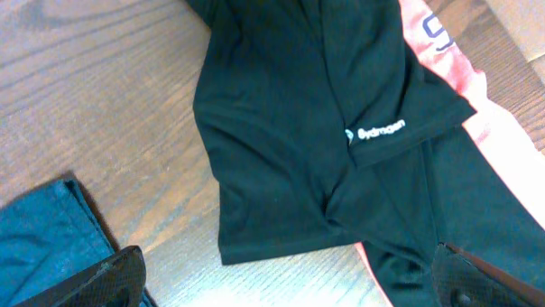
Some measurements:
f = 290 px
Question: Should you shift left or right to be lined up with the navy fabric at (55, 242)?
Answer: left

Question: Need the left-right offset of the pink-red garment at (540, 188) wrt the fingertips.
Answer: right: 29 cm

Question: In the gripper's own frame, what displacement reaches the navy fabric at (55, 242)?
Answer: left: 23 cm, down: 12 cm, forward: 15 cm

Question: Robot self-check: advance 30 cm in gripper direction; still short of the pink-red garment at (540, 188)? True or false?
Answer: false

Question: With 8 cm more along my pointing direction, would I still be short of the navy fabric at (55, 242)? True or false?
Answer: true

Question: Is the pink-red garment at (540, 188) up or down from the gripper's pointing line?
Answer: down

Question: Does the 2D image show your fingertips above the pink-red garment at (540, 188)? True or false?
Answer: false

